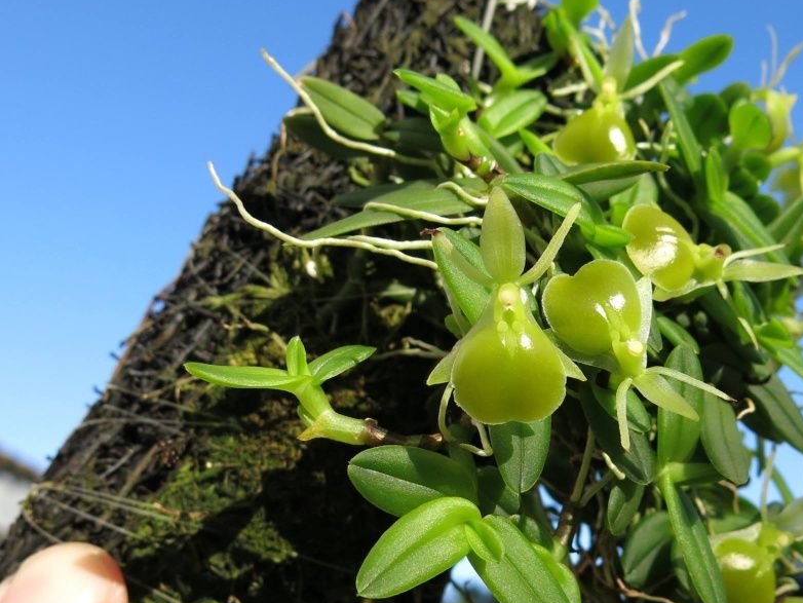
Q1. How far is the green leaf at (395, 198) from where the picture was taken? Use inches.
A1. Close to 6.1 inches.

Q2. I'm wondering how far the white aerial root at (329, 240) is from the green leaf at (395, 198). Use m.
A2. It's about 0.013 meters.

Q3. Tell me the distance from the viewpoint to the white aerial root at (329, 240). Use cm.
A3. That's 14.6 centimeters.

